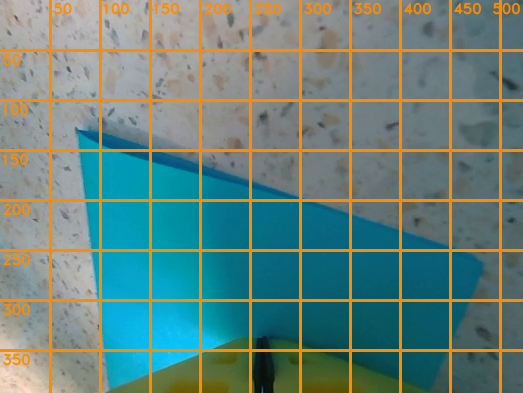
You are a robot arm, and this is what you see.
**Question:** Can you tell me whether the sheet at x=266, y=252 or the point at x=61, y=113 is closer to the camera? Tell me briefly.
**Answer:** The sheet at x=266, y=252 is closer to the camera.

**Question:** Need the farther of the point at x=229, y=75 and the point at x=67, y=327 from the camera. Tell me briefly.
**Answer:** The point at x=67, y=327, I'd say.

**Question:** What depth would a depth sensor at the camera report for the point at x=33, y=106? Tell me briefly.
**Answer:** 11.2 centimeters, roughly.

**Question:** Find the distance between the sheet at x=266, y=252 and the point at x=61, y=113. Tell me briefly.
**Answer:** Just about 7.0 centimeters.

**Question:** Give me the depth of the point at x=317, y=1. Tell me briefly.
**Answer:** 6.2 centimeters, roughly.

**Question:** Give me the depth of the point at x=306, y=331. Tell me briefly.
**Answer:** The depth is 8.1 centimeters.

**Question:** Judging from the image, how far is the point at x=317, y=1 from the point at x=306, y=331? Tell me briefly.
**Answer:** They're about 6.2 centimeters apart.

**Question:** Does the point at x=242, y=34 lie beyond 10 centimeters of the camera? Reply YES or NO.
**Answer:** NO

